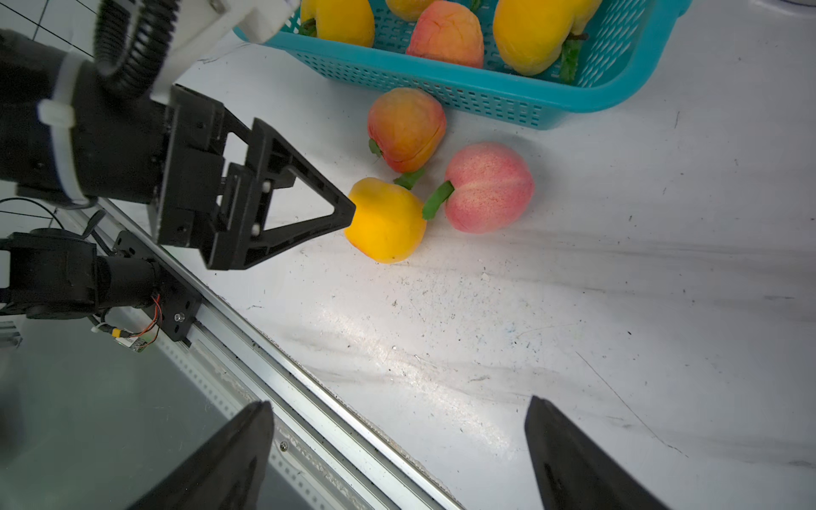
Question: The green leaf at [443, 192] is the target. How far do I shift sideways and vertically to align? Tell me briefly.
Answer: I'd say 3.6 cm to the right and 2.6 cm up.

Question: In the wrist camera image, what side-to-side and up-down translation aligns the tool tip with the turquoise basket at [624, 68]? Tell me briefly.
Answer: About 13.3 cm to the right and 10.5 cm up.

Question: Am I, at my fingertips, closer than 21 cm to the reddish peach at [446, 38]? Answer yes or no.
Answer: no

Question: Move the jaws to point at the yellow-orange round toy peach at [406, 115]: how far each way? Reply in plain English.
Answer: 0.5 cm to the right and 7.8 cm up in the tool frame.

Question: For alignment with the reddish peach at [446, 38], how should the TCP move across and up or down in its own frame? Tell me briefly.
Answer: Shift 3.9 cm to the right and 13.4 cm up.

